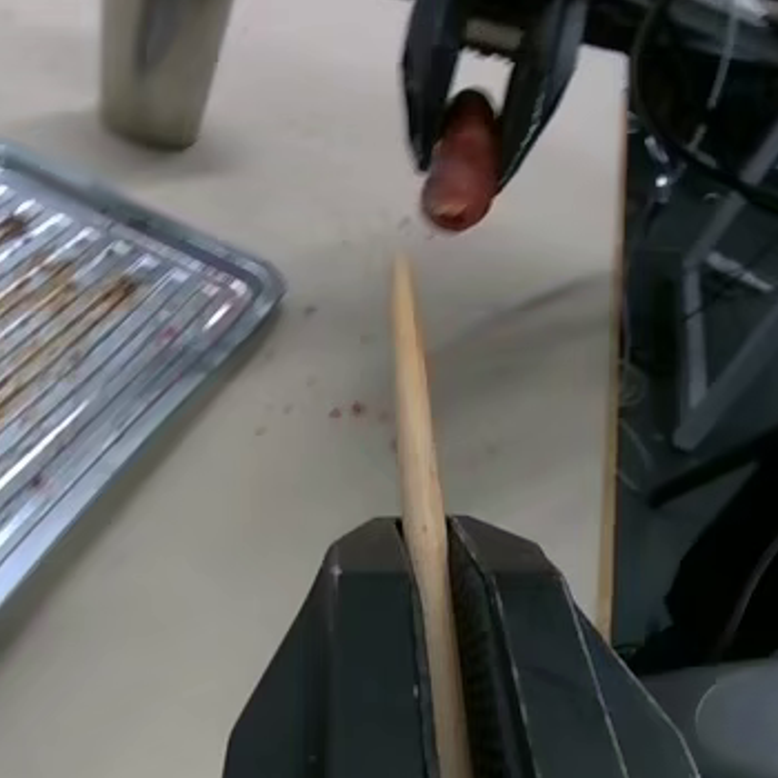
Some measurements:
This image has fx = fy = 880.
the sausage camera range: 22.3cm
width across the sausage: 1.7cm
